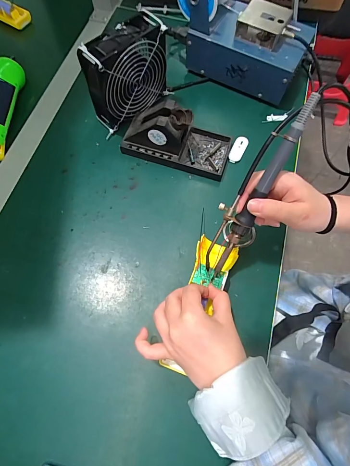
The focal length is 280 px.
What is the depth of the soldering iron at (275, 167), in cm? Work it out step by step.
Edge pixels: (296, 111), (216, 275)
Physical span across the view: about 19.0 cm
Span in the image = sqrt((296 - 216)^2 + (275 - 111)^2) = 182 px
Distance = focal length * physical span / span in the image = 280 * 19.0 / 182 = 29.2 cm
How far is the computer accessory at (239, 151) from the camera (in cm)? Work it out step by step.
Edge pixels: (244, 136), (231, 163)
Physical span across the view: about 4.6 cm
Span in the image = sqrt((244 - 231)^2 + (163 - 136)^2) = 30 px
Distance = focal length * physical span / span in the image = 280 * 4.6 / 30 = 42.9 cm
